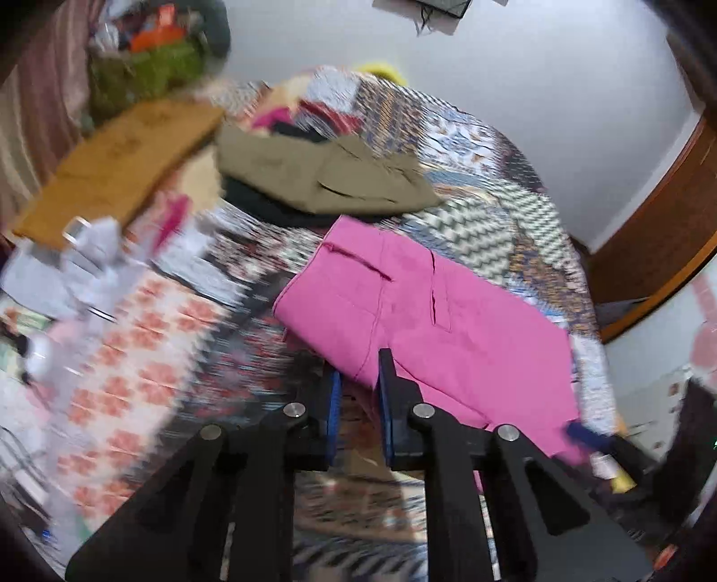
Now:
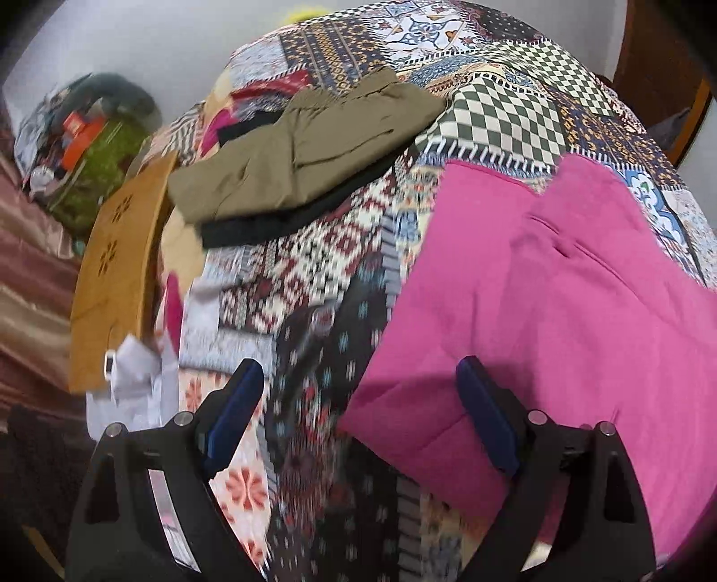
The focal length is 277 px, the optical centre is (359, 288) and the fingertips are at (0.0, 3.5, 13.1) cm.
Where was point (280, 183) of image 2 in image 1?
[301, 188]
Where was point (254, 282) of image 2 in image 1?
[245, 241]
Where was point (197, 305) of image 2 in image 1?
[194, 230]
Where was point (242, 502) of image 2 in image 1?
[145, 393]
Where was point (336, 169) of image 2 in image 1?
[344, 204]
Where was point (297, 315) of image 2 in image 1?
[270, 277]
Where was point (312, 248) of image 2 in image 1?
[300, 244]
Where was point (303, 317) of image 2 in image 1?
[276, 278]
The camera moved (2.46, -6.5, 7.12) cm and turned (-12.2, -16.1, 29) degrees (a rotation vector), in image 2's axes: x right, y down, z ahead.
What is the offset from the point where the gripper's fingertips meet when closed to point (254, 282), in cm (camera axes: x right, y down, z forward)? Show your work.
Match in image 1: (245, 241)
Lens distortion: small
Without the rotation = (245, 241) rotated by (12.2, 16.1, -29) degrees = (301, 227)
Shift in y = 227 - 282 = -55 px
Pixels from centre = 227 - 288 = -61 px
Depth = (focal length * move down - pixels from centre * move ahead) / shift = (277 * (-6.5) - (-61) * 7.12) / (-55) = (-1800.5 - (-434.32)) / (-55) = -1366.18 / (-55) = 24.8 cm
Right of the camera: about -10.0 cm
Down from the camera: about -0.5 cm
From the fingertips = (right, down, depth) - fingertips = (-10.0, -0.5, 24.8) - (0.0, 3.5, 13.1) = (-10.0, -4.0, 11.7) cm
Between the fingers? no
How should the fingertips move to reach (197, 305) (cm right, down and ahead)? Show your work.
Match in image 1: (194, 230)
Lens distortion: too large to triangulate
Depth by eye: about 24.9 cm
Right of the camera: about -16.7 cm
Down from the camera: about 1.8 cm
From the fingertips = (right, down, depth) - fingertips = (-16.7, 1.8, 24.9) - (0.0, 3.5, 13.1) = (-16.7, -1.7, 11.8) cm
Between the fingers? no
